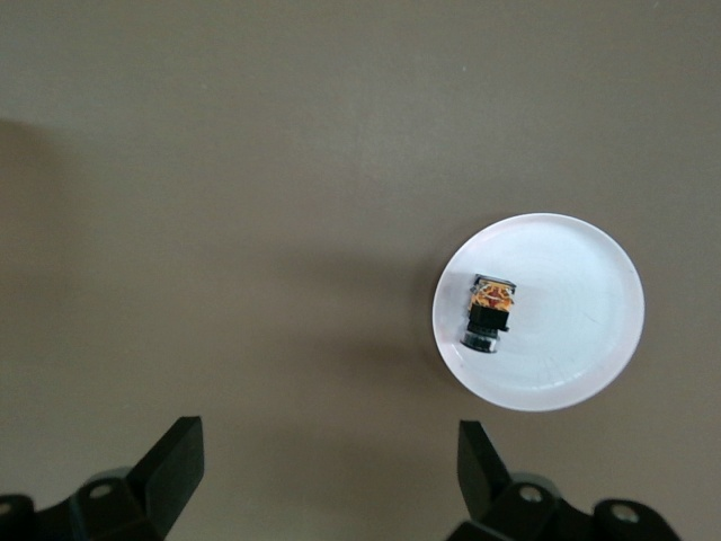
how wide the white round plate is?
A: 0.31 m
B: 0.19 m
C: 0.11 m
D: 0.06 m
B
What distance separates the white round plate from the camera?
A: 0.41 m
B: 0.83 m
C: 0.20 m
A
